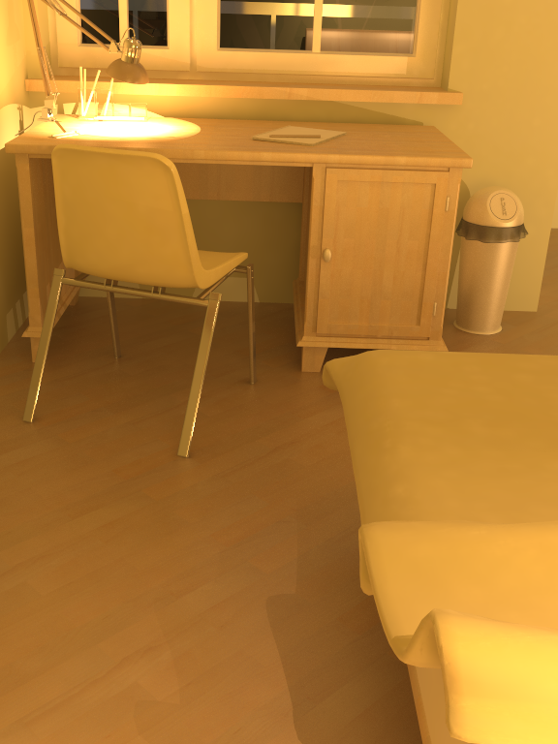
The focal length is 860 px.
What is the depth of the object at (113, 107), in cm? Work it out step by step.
Endpoints: (73, 107), (146, 107)
Actual size ≈ 25.8 cm
Size in pixels = 146 − 73 = 73 px
Depth = focal length × actual size ÷ size in pixels = 860 × 25.8 ÷ 73 = 303.9 cm
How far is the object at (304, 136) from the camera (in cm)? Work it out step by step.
Endpoints: (252, 137), (344, 132)
Actual size ≈ 30.3 cm
Size in pixels = √((344 − 252)² + (137 − 132)²) = 92 px
Depth = focal length × actual size ÷ size in pixels = 860 × 30.3 ÷ 92 = 283.2 cm
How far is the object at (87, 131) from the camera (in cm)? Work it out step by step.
Endpoints: (50, 135), (114, 134)
Actual size ≈ 20.7 cm
Size in pixels = √((114 − 50)² + (135 − 134)²) = 64 px
Depth = focal length × actual size ÷ size in pixels = 860 × 20.7 ÷ 64 = 278.2 cm
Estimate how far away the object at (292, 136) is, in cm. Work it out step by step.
Endpoints: (270, 136), (321, 136)
Actual size ≈ 16.3 cm
Size in pixels = 321 − 270 = 51 px
Depth = focal length × actual size ÷ size in pixels = 860 × 16.3 ÷ 51 = 274.9 cm
